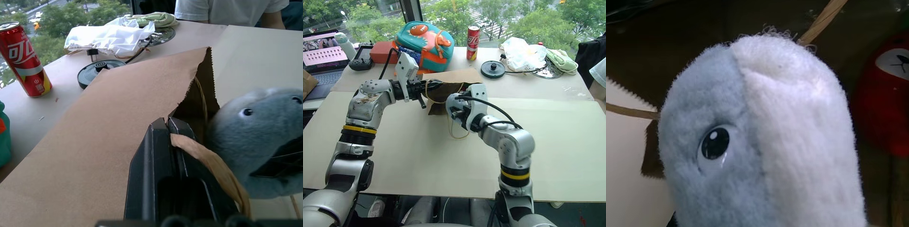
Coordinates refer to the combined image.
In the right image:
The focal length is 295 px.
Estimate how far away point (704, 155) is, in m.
0.06
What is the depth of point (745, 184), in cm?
5.6
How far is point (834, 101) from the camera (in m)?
0.06
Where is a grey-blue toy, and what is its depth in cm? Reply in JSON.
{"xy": [773, 178], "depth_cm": 5.4}
